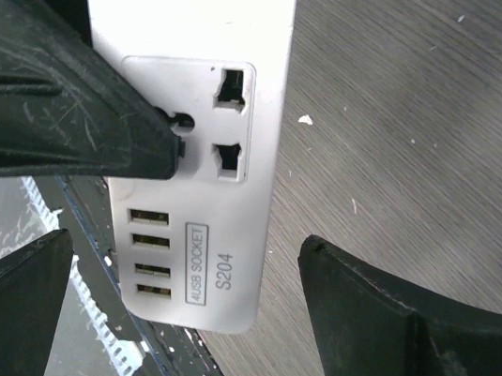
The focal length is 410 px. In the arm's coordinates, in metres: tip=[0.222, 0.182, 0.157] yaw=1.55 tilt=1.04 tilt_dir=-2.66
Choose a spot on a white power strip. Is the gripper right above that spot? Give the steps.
White power strip: pixel (192, 19)
Going straight down, the gripper lands at: (184, 241)
Offset right in the picture ~ 0.038 m
Offset up in the picture ~ 0.059 m
Picture right, in the arm's axes = (cos(yaw), sin(yaw)) = (cos(1.55), sin(1.55)) = (0.021, 1.000)
Picture up, in the arm's axes = (-sin(yaw), cos(yaw)) = (-1.000, 0.021)
Move = offset right * picture right + offset up * picture up = 0.038 * (0.021, 1.000) + 0.059 * (-1.000, 0.021) = (-0.058, 0.039) m
Target = tip + move = (0.222, 0.182) + (-0.058, 0.039) = (0.164, 0.221) m
Length of the move = sqrt((-0.058)**2 + 0.039**2) = 0.070 m
Lined up (within 0.02 m)? 0.070 >= 0.02, so no
